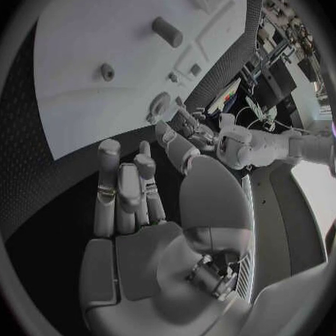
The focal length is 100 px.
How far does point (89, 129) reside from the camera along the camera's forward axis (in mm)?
137

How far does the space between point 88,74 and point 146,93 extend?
12.6 cm

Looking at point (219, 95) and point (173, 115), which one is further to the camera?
point (219, 95)

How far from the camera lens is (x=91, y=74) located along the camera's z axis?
0.07m

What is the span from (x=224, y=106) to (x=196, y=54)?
1.74 metres

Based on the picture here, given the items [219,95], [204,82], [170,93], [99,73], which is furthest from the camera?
[219,95]

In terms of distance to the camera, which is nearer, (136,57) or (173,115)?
(136,57)

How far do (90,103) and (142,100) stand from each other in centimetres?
10.6

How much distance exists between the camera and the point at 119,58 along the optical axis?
7.9 centimetres

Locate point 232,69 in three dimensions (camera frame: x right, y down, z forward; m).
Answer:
(0.324, -0.393, 0.349)

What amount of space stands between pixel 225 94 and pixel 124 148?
1.45m

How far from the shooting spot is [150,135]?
380 mm

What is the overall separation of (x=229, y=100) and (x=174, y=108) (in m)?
1.69

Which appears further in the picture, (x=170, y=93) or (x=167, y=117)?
(x=167, y=117)

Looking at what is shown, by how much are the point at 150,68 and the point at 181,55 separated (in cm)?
7.2

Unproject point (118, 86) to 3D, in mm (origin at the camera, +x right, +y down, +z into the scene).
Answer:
(-68, -90, 112)

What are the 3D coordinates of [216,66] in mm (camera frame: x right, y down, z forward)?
(169, -280, 256)

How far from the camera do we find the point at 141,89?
0.16 m

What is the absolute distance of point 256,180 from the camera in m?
2.07

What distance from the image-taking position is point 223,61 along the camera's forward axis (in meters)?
0.25

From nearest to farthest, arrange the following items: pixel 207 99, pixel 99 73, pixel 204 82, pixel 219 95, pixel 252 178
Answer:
pixel 99 73 → pixel 204 82 → pixel 207 99 → pixel 219 95 → pixel 252 178

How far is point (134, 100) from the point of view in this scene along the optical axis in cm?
17.1

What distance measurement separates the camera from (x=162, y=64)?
0.14m
